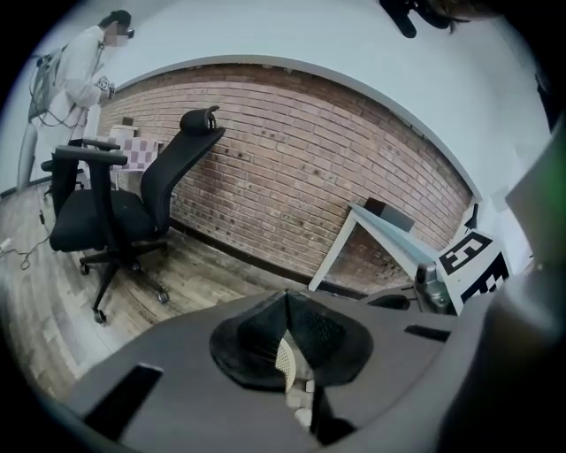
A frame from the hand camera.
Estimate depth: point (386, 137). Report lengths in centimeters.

64.4

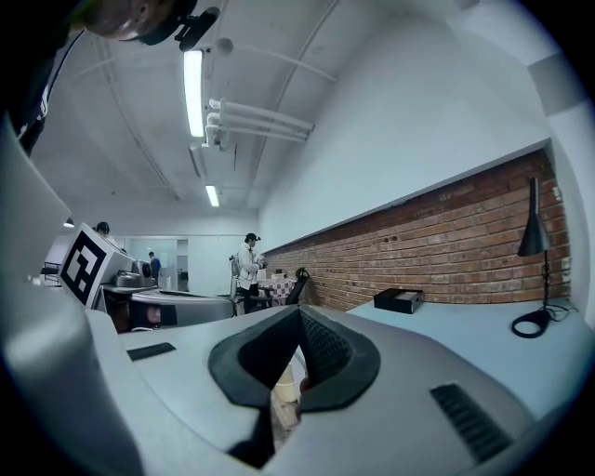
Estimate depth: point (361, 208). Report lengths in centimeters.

101.4

